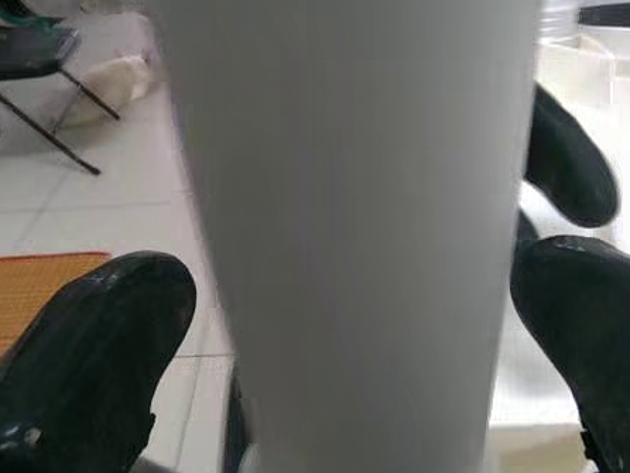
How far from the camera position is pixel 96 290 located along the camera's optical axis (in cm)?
7.9

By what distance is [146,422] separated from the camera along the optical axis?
0.084 meters

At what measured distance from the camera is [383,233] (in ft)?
0.226

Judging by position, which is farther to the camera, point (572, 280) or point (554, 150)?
point (554, 150)

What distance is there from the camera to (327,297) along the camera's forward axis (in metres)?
0.075

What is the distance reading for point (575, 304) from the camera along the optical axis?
0.086m

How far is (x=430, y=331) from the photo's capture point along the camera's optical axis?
0.268ft

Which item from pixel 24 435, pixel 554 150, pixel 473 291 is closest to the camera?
pixel 24 435

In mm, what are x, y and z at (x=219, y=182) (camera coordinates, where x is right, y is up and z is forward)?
(-12, 7, 71)

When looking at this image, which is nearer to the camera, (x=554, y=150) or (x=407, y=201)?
(x=407, y=201)

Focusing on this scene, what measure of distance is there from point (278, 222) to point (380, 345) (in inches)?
0.95

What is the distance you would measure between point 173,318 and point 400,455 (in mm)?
45

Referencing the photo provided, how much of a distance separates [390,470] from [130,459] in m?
0.045

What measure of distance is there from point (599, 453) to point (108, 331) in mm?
70

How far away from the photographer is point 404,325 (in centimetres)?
7.9

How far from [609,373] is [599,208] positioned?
101 millimetres

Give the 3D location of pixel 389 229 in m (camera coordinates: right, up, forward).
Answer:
(0.009, 0.001, 0.068)

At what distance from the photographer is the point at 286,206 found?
0.222 ft

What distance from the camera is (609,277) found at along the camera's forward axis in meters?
0.082

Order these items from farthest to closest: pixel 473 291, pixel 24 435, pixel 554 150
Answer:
pixel 554 150, pixel 473 291, pixel 24 435

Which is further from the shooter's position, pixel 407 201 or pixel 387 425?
pixel 387 425

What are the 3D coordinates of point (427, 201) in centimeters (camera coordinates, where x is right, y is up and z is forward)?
(1.3, 0.4, 6.7)

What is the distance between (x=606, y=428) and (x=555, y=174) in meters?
0.112
